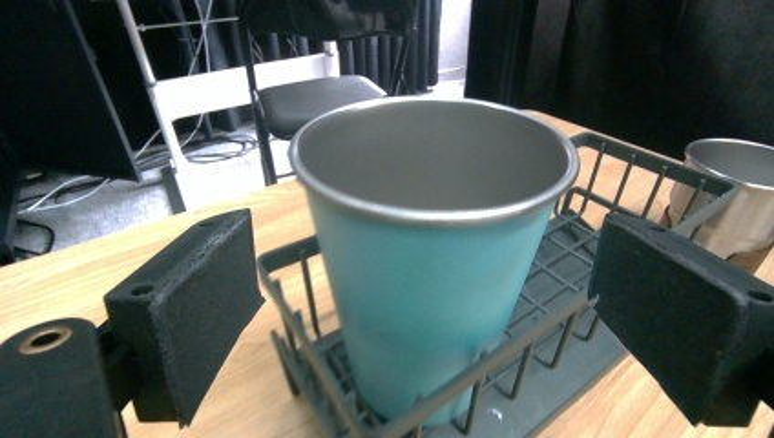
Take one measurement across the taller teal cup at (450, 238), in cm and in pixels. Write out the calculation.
Physical size ≈ 7.3 cm
Opposite edges: (329, 274), (550, 210)
Apparent size = √((550 − 329)² + (274 − 210)²) = 230 px
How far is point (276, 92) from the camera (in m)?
1.208
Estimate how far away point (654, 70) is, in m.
1.178
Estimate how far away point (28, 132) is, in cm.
145.4
